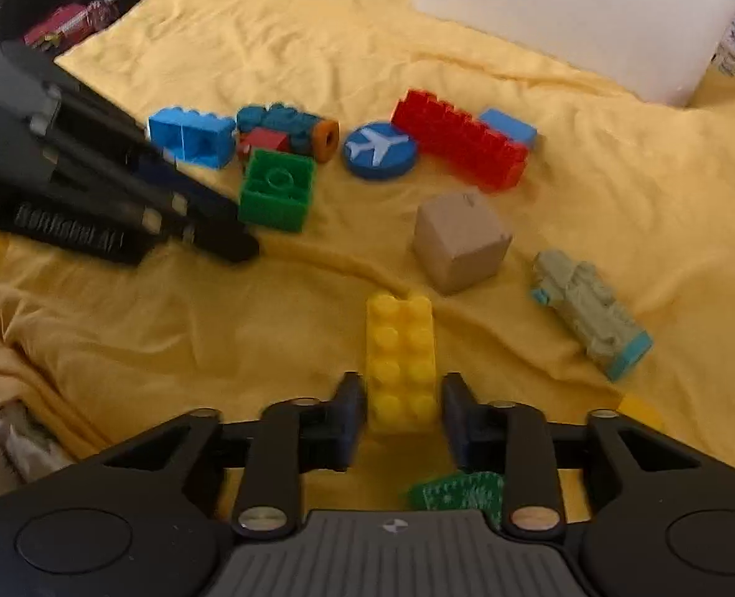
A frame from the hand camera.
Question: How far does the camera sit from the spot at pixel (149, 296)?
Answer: Depth: 19.6 cm.

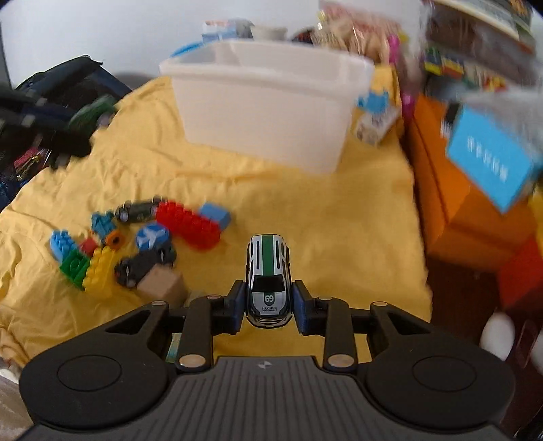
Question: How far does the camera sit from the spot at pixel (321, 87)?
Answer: Depth: 22.1 cm.

